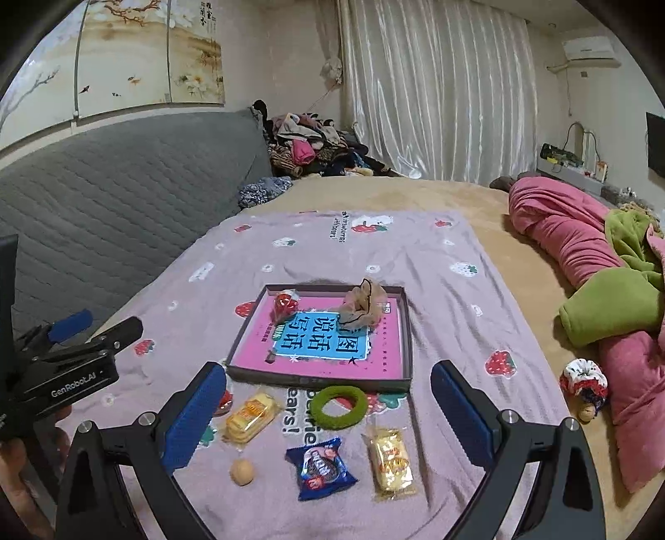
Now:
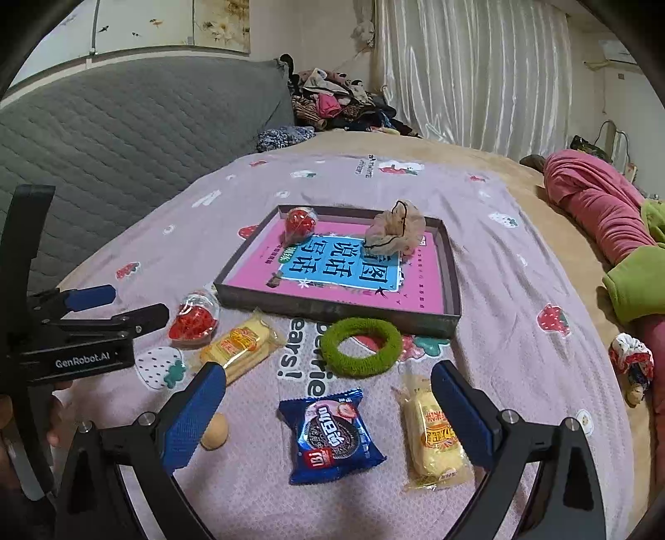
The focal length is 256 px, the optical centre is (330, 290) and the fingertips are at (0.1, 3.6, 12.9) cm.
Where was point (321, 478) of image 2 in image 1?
[318, 496]
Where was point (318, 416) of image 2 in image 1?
[312, 457]
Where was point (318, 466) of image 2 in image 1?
[315, 488]
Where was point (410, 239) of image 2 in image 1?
[375, 313]
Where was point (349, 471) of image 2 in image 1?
[335, 490]
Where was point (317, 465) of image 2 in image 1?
[314, 487]
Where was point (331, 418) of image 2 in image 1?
[320, 458]
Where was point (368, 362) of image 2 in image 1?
[344, 418]
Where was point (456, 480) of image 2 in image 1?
[407, 493]
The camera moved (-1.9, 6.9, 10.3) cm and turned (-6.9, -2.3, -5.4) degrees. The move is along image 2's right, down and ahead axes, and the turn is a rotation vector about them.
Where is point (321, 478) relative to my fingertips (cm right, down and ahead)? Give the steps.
Match in image 1: (318, 496)
Lens distortion: too large to triangulate
Depth ≈ 15.2 cm
Right of the camera ≈ -0.7 cm
Down from the camera ≈ 14.0 cm
From the fingertips = (right, down, depth) − fingertips = (-0.7, 14.0, 15.2) − (0.1, 3.6, 12.9) = (-0.8, 10.4, 2.3) cm
If I closed now, would that point be between the fingertips? no
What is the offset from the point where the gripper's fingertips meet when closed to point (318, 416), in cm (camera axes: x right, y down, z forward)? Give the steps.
Match in image 1: (312, 457)
Lens distortion: too large to triangulate
Depth ≈ 18.0 cm
Right of the camera ≈ -0.9 cm
Down from the camera ≈ 9.7 cm
From the fingertips = (right, down, depth) − fingertips = (-0.9, 9.7, 18.0) − (0.1, 3.6, 12.9) = (-1.0, 6.1, 5.1) cm
If I closed now, would that point be between the fingertips? no
